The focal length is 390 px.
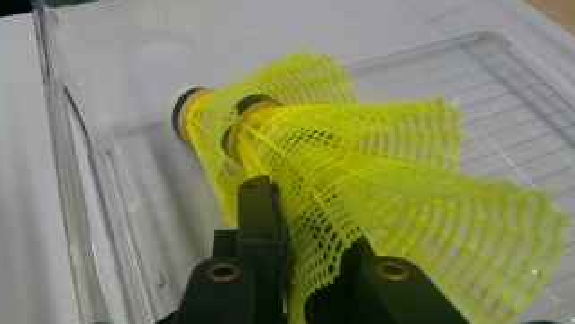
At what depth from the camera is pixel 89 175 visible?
6.70 inches

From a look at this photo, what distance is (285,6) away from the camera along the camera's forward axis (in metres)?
0.271

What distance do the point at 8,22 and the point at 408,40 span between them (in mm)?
248

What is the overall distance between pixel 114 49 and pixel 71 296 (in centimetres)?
14.7

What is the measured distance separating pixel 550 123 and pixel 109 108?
0.237 metres

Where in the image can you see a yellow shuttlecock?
[372, 175]

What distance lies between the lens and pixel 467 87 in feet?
0.788

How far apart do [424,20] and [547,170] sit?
12.8cm

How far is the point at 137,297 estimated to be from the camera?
5.56 inches

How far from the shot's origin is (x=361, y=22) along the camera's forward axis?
269 mm

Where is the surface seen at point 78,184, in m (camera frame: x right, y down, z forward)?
(-0.094, 0.010, 0.167)

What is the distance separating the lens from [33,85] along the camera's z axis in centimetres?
19.8

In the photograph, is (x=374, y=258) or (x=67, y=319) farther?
(x=67, y=319)

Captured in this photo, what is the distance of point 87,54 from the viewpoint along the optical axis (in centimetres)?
21.8

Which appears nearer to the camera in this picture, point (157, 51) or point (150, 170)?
point (150, 170)

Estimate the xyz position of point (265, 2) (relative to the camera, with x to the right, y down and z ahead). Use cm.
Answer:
(-1.5, -10.8, 27.2)

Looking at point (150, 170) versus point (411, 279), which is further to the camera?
point (150, 170)

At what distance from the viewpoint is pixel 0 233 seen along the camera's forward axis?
0.148 m
